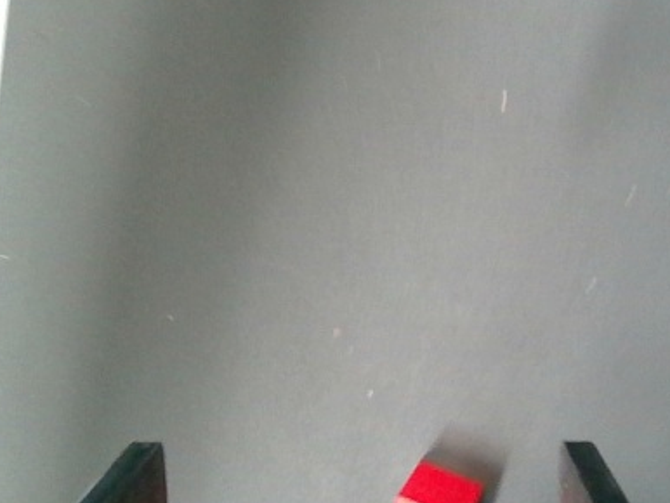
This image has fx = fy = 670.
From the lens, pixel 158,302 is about 408 millimetres away.
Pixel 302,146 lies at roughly 349 millimetres from the camera.
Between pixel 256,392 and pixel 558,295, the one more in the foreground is pixel 558,295.
